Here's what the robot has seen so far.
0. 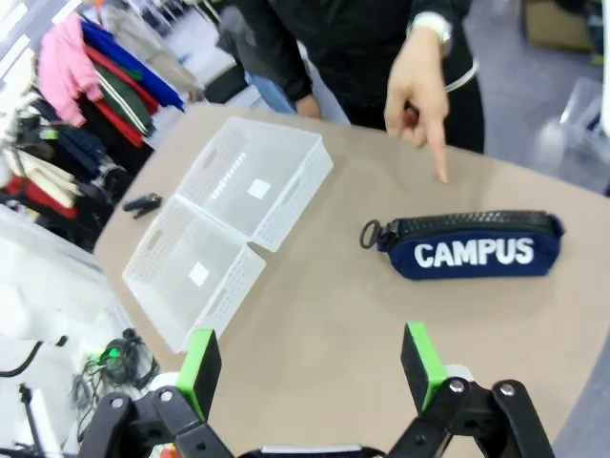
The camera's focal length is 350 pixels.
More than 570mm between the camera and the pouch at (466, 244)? No
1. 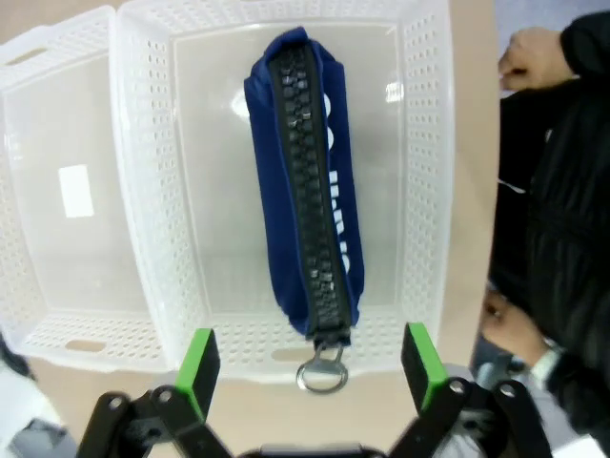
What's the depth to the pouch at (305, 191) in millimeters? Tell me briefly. Close to 185mm.
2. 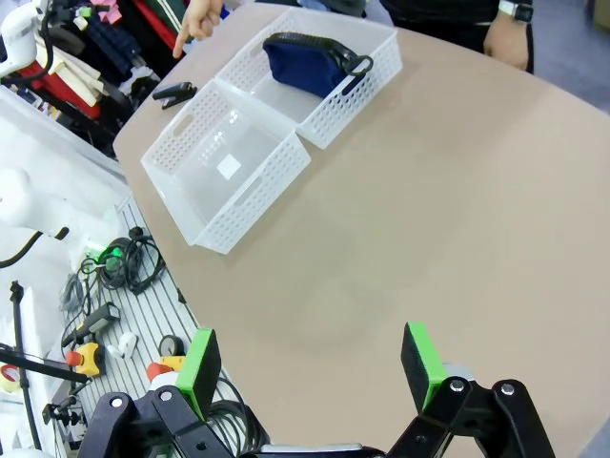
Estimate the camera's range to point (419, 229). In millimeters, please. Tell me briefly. Maybe 389mm.
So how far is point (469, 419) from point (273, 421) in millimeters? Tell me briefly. Roughly 349mm in a straight line.
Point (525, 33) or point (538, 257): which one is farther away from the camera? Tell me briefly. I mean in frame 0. I think point (525, 33).
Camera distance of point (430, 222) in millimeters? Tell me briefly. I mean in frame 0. Around 372mm.
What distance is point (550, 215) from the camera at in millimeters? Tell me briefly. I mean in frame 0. About 315mm.
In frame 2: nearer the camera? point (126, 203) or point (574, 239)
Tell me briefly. Point (574, 239) is closer to the camera.
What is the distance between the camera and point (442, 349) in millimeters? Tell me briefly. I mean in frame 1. Depth: 344mm.
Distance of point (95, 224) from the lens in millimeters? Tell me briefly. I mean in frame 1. Looks like 292mm.
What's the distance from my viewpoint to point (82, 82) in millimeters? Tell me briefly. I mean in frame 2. About 1522mm.
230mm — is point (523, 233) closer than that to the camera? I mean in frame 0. No
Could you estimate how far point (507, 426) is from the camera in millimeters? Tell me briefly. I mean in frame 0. The depth is 74mm.
